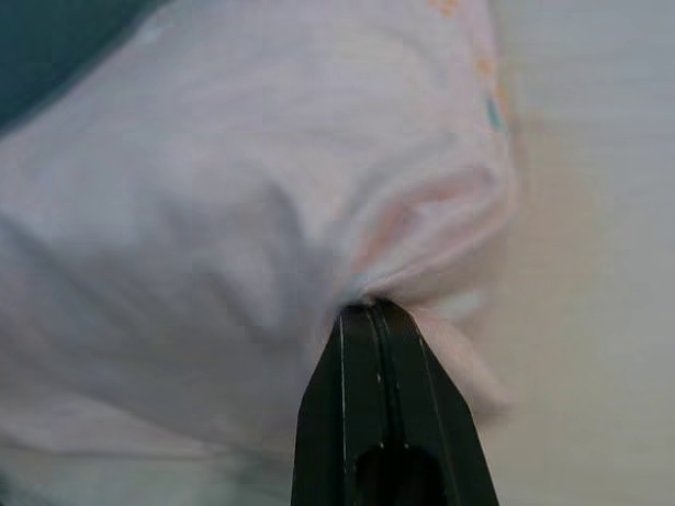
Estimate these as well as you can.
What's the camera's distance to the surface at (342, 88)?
Around 14cm.
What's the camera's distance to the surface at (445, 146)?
Around 13cm.
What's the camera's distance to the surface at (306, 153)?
Around 12cm.
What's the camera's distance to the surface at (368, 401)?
Around 7cm.
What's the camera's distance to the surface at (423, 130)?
Around 13cm.
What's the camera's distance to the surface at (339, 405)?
Around 7cm.
